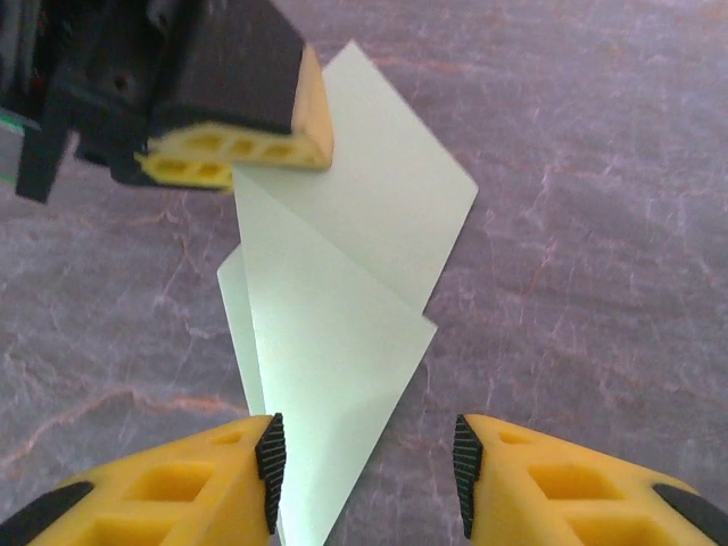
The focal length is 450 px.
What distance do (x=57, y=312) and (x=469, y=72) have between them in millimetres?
289

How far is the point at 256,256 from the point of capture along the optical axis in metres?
0.145

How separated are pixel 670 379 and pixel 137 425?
8.08 inches

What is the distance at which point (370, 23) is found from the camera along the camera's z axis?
36.2 centimetres

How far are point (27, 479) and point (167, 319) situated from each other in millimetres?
71

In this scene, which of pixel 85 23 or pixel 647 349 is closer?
pixel 85 23

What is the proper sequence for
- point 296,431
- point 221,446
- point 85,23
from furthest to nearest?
point 296,431 → point 85,23 → point 221,446

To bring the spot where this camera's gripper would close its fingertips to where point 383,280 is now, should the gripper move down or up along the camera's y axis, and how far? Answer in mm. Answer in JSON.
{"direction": "up", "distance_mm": 31}

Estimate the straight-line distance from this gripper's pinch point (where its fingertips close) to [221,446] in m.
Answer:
0.031

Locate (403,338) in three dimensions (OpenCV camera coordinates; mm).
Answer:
(13, 27, 171)

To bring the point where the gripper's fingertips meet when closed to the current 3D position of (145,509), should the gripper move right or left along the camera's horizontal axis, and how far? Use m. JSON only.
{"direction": "left", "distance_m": 0.030}

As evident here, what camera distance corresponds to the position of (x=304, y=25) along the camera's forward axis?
1.176ft

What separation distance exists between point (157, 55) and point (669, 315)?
215 mm

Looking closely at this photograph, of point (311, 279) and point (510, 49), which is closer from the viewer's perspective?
point (311, 279)

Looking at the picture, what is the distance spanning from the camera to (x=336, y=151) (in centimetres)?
17.2

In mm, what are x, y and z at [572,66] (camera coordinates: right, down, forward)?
(148, -147, 320)

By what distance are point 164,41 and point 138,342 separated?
0.395 ft

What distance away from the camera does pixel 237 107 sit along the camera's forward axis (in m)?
0.117

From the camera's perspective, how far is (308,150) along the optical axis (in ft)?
0.477

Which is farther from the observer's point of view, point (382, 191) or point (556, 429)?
point (382, 191)

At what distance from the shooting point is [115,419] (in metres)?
0.164

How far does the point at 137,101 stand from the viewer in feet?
0.350

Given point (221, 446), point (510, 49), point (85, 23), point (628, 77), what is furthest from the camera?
point (510, 49)

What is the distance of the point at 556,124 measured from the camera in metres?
0.276

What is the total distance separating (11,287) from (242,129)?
0.515 feet

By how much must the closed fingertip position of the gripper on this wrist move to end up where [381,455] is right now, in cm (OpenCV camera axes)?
(0.4, 3.1, 6.3)

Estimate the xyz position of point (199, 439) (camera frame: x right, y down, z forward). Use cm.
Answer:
(-3.0, 3.0, 7.8)
